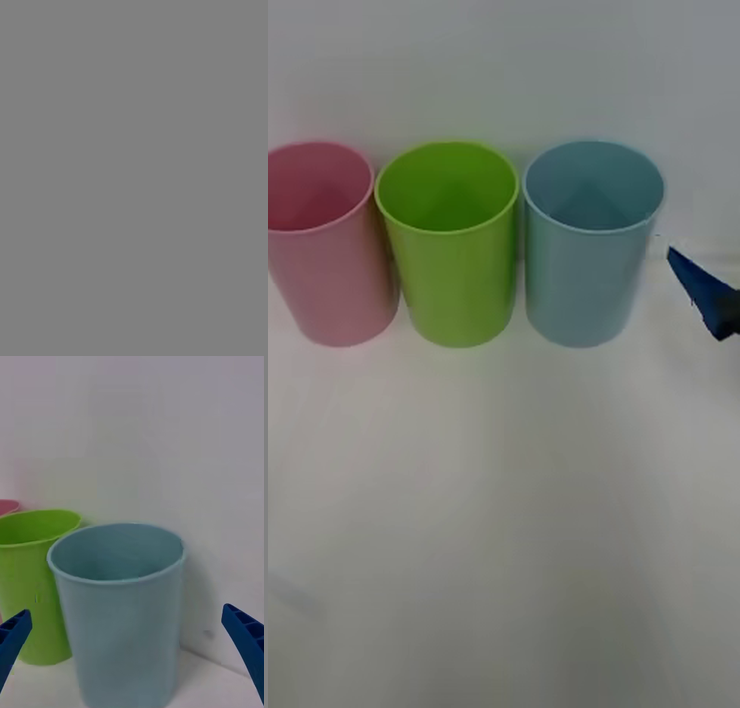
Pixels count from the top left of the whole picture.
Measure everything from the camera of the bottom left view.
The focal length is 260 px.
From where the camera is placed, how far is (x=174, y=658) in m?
0.334

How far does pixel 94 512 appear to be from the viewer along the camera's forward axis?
0.441 meters

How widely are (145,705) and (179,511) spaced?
0.859ft

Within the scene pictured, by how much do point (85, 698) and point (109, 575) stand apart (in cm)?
17.7

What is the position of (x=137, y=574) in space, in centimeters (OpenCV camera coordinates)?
(0.8, 6.4, 38.5)

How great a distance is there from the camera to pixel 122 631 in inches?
10.48

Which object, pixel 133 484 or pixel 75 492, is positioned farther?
pixel 75 492

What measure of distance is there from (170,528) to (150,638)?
160 mm

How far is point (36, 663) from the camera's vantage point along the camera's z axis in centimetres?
41.5

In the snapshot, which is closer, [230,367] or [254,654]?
[254,654]

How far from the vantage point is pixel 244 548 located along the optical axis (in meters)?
0.330

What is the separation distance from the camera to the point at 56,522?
1.492ft

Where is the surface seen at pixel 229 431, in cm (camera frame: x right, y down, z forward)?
(11.1, -11.5, 29.7)

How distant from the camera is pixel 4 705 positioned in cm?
35.1

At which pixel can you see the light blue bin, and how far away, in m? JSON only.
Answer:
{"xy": [121, 657], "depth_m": 0.281}

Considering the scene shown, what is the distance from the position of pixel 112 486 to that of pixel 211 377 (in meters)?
0.194

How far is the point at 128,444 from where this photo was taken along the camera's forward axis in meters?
0.366

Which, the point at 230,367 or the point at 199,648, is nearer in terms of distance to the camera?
the point at 230,367
